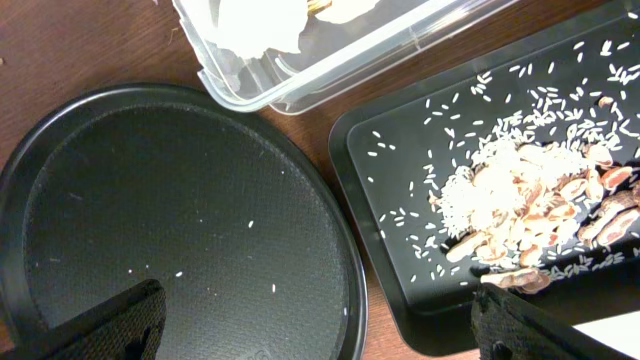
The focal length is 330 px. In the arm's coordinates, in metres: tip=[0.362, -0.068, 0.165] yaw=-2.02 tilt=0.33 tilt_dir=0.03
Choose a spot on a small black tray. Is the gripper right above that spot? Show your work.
Small black tray: at (430, 304)
Going straight down, the gripper lands at: (351, 195)
Gap right in the image ≈ 0.066 m
Gap up in the image ≈ -0.090 m
Image right, in the arm's axes = (cos(yaw), sin(yaw)) = (cos(-2.02), sin(-2.02)) = (-0.434, -0.901)
Image up, in the arm's axes = (-sin(yaw), cos(yaw)) = (0.901, -0.434)
Move = gap right · image right + gap up · image up = 0.066 · (-0.434, -0.901) + (-0.090) · (0.901, -0.434) = (-0.110, -0.020) m
New position = tip + move = (0.362, -0.068) + (-0.110, -0.020) = (0.252, -0.088) m
Length of the move = √((-0.110)² + (-0.020)²) = 0.112 m
Lined up (within 0.02 m)? 0.112 ≥ 0.02, so no
